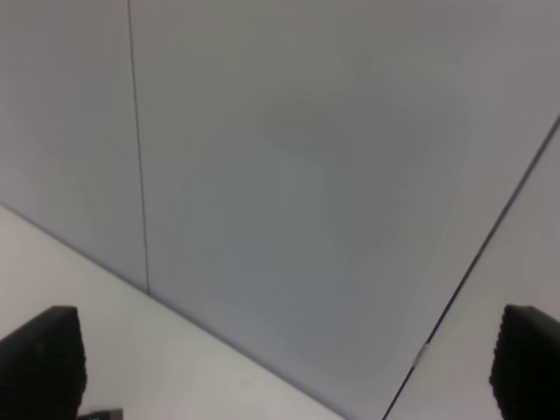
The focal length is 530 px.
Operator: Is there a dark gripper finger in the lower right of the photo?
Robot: Yes, there is.
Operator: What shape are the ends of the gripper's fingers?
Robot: Rounded
Operator: please estimate depth for pixel [243, 237]
In metres, please. Round it. Just the number.
Robot: 0.61
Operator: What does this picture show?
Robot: It shows smooth, pale grey panels separated by thin dark seams above a lighter surface, with dark gripper fingers at the lower corners.
